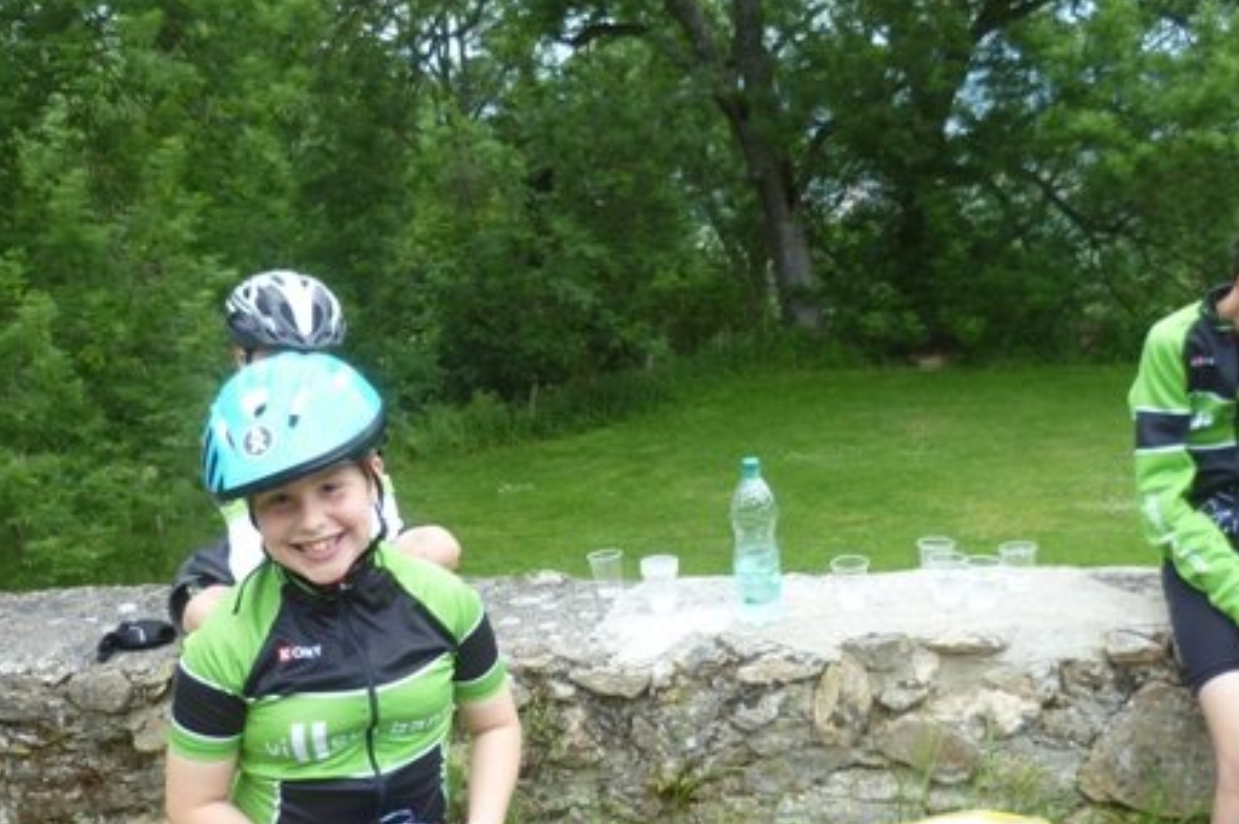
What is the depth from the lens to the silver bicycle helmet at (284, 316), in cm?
322.5
